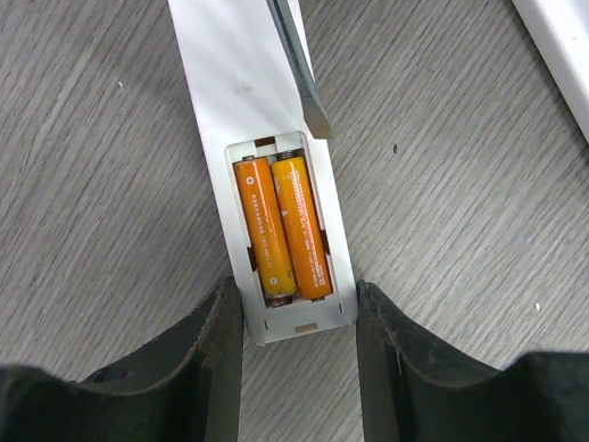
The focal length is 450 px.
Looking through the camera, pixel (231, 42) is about 4.9 inches away.
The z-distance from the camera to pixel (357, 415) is 6.3 inches.
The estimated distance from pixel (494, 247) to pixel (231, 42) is 4.3 inches.
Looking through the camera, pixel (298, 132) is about 5.1 inches away.
